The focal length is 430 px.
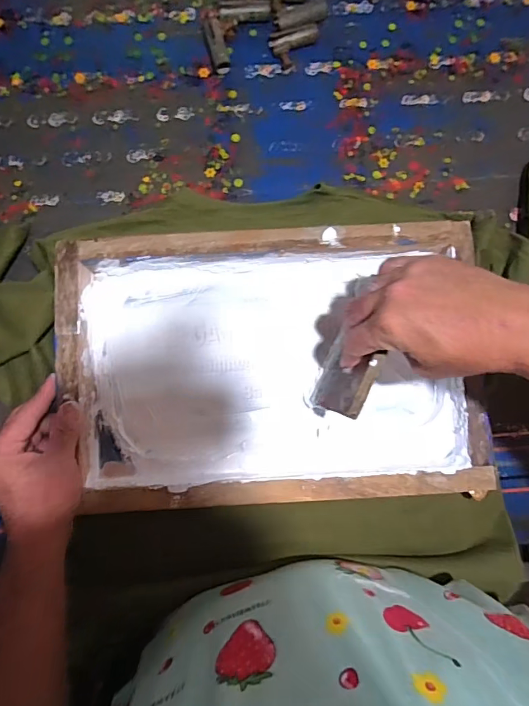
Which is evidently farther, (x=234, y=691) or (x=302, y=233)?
(x=302, y=233)

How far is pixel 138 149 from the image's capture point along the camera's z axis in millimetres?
513

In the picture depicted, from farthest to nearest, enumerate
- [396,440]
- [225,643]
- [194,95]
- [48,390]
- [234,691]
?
[194,95], [396,440], [48,390], [225,643], [234,691]

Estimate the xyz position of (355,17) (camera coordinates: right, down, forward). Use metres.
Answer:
(0.113, -0.415, 0.534)

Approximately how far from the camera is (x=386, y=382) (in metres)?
0.466

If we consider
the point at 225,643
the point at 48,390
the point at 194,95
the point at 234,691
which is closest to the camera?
the point at 234,691

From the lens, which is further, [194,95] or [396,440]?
[194,95]

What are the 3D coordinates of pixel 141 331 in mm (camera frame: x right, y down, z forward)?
(-133, -23, 464)

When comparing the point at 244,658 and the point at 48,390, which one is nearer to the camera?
the point at 244,658

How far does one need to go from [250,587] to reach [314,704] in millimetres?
134

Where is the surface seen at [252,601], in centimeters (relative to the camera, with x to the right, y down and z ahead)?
(-1.0, 20.8, 36.2)

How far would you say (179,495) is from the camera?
41.8cm

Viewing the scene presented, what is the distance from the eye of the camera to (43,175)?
50.5 cm

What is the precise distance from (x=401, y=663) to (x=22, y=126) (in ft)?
2.085

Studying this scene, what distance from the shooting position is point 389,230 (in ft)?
1.459

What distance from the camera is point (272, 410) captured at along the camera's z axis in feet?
1.532

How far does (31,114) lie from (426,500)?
2.075 feet

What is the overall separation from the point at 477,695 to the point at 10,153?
650 millimetres

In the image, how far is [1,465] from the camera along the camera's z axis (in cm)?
37.1

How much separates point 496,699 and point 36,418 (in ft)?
1.326

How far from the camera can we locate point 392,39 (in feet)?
1.766

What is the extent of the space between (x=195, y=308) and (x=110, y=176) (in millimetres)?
194

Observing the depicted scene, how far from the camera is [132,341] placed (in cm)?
46.4
